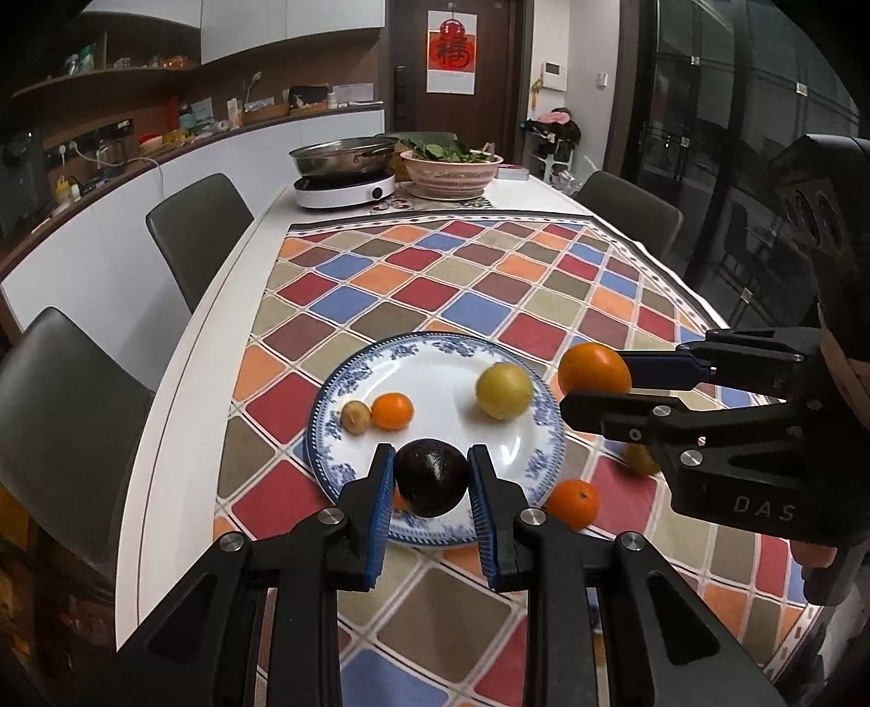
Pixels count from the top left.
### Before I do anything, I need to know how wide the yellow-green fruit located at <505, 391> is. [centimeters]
4.8 centimeters

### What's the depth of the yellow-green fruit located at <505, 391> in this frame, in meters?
0.261 meters

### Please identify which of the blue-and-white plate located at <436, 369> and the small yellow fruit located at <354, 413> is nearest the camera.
The small yellow fruit

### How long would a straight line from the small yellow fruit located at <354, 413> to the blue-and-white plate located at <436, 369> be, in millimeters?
98 millimeters

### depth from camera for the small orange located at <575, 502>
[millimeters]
203 millimeters

